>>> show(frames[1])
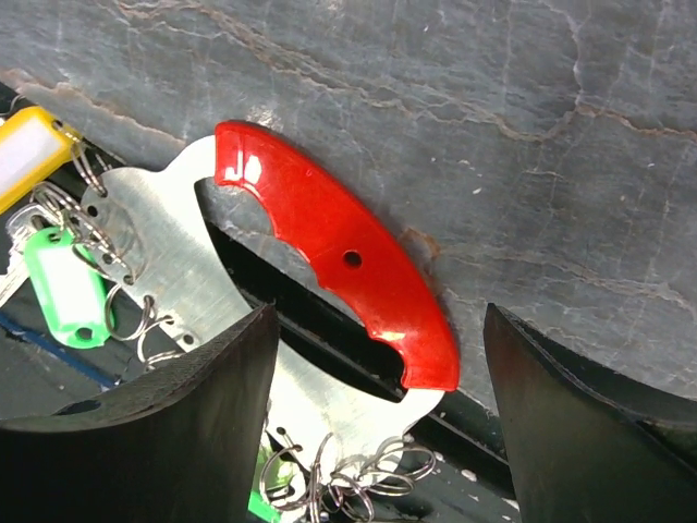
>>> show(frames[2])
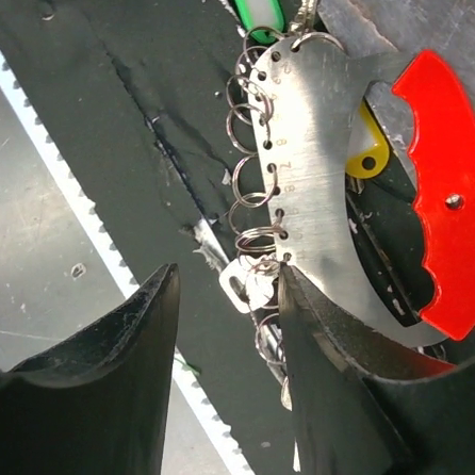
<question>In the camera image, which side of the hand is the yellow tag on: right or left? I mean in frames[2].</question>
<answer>right</answer>
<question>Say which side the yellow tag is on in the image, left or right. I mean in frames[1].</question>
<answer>left</answer>
